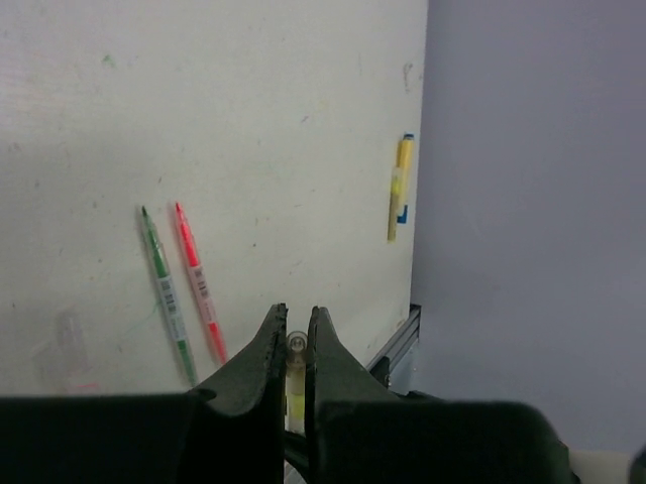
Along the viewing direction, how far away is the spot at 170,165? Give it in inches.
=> roughly 9.8 inches
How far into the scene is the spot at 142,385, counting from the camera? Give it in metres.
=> roughly 0.251 metres
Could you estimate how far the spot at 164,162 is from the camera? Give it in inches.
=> roughly 9.6 inches
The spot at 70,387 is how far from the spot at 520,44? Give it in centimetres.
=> roughly 74.5 centimetres
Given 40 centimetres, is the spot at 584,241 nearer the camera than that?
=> nope
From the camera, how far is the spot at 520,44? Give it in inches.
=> roughly 25.2 inches
